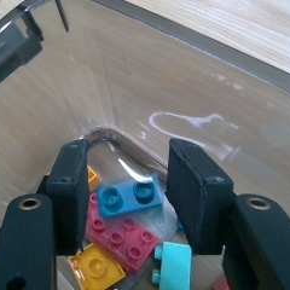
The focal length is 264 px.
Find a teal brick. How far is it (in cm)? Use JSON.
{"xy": [172, 259], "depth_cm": 18.0}
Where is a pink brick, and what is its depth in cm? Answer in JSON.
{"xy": [121, 232], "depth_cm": 19.0}
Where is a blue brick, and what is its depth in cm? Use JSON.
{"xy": [129, 196], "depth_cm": 20.0}
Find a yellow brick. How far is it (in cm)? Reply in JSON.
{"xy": [96, 266], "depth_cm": 19.0}
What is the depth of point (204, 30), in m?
0.291
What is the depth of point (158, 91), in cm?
26.5
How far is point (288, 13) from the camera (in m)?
0.281
